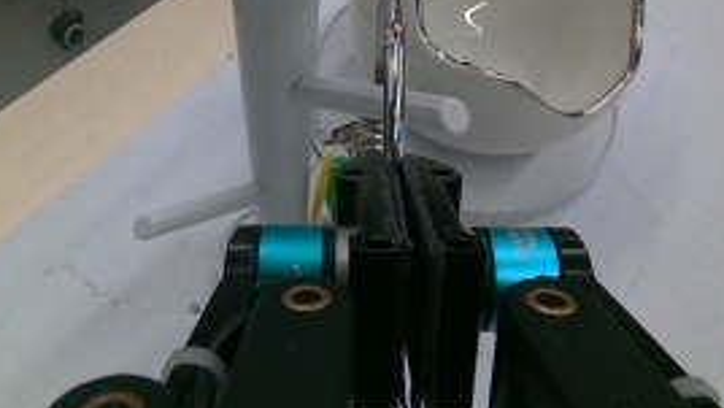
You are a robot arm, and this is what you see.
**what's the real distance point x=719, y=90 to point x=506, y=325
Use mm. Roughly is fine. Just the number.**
356

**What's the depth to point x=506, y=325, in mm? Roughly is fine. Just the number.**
73

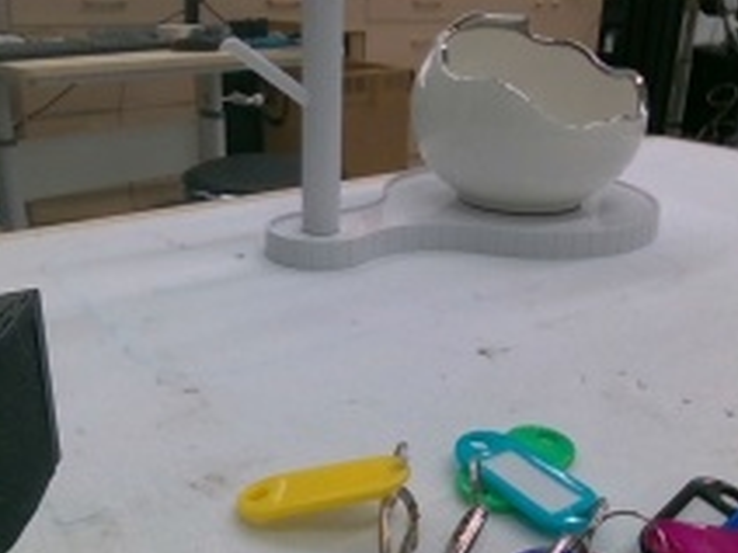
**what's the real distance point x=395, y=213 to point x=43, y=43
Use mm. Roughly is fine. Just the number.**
1323

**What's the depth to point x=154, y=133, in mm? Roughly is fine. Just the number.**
2064

